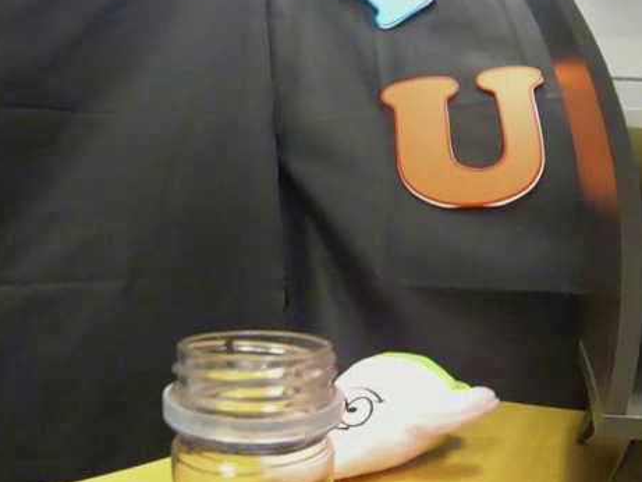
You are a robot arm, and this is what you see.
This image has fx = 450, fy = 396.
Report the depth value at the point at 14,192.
About 56.2 cm.
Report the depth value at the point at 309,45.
About 89.7 cm.
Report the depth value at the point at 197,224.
About 75.2 cm.
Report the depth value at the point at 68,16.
About 62.1 cm.
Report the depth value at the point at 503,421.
About 51.7 cm.
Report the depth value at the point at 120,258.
About 66.4 cm.
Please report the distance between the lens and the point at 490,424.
About 51.0 cm.
